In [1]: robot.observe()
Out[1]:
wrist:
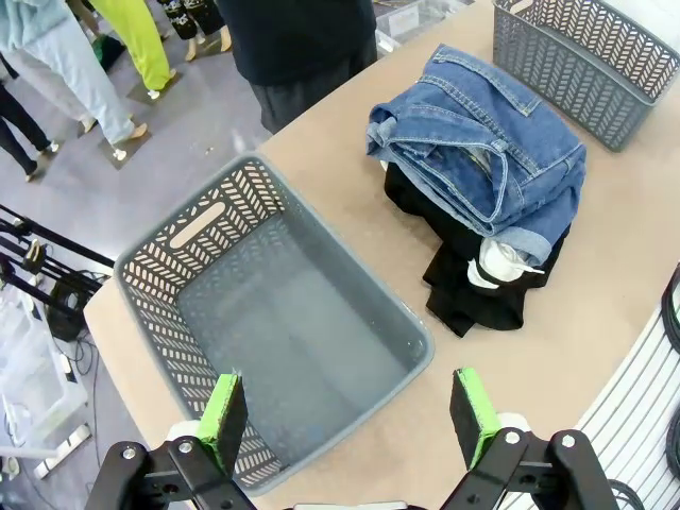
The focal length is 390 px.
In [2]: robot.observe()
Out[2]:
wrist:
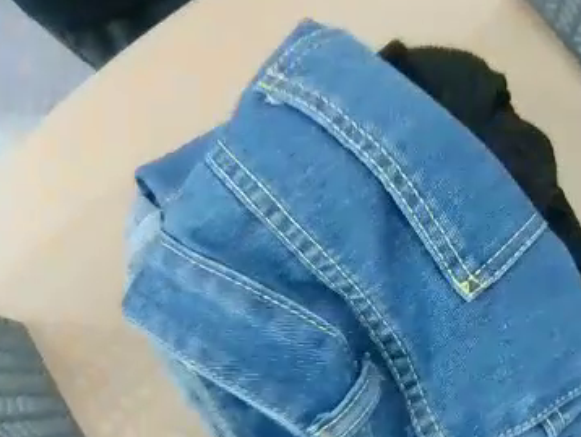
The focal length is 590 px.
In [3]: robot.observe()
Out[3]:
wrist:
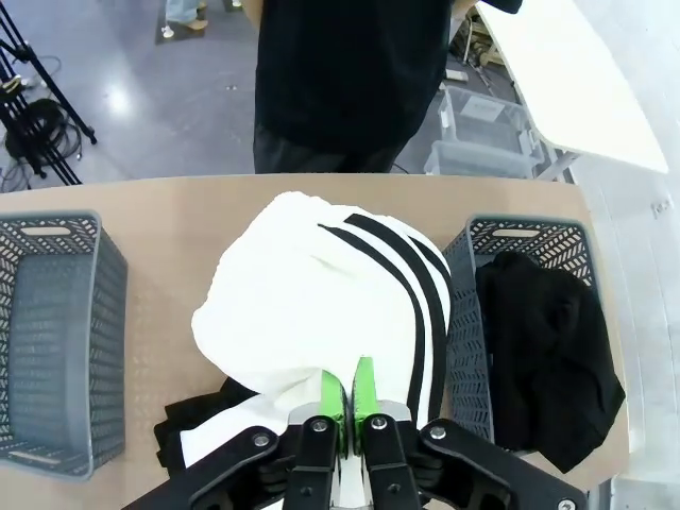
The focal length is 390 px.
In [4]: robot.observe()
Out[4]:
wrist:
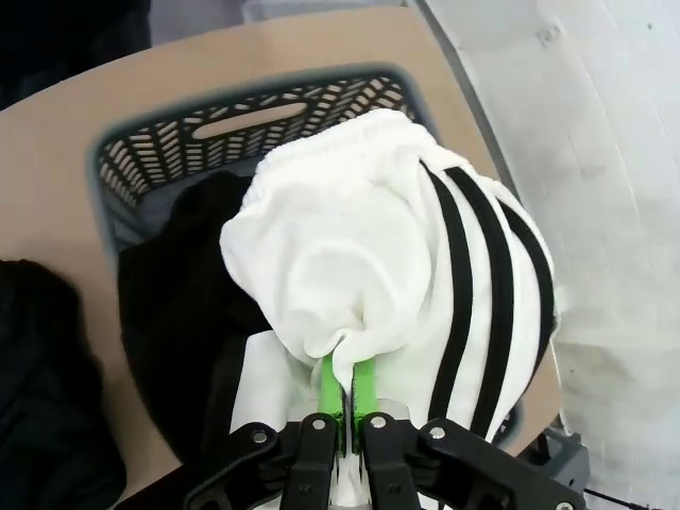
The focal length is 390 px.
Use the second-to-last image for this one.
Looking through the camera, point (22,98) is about 84.4 centimetres away.
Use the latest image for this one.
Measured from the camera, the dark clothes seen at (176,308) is 15.3 centimetres away.
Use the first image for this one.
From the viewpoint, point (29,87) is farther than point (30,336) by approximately 132.1 centimetres.
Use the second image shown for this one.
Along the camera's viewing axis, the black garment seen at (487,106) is 31.8 centimetres out.
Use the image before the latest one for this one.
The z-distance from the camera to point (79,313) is 44.9 centimetres.
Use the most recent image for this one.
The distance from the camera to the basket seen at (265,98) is 22.9 centimetres.
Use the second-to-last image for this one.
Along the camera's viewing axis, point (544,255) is 58.0 centimetres out.
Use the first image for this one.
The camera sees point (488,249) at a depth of 40.1 centimetres.
